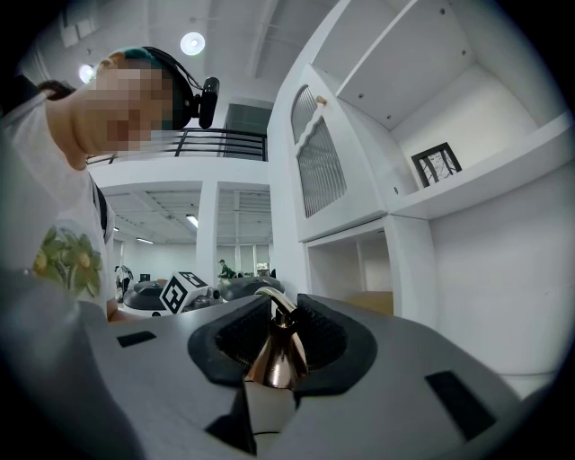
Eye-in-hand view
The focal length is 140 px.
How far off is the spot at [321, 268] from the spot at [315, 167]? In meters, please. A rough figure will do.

Around 0.31 m.

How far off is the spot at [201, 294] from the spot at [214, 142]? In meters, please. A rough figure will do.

Around 2.73 m.

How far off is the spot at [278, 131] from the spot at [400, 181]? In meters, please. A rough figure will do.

Around 1.91 m.

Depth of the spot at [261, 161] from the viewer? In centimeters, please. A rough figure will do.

It's 204 cm away.

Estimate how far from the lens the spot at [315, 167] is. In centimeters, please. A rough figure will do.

Estimated at 36 cm.

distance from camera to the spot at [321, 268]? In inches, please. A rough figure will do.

Around 17 in.

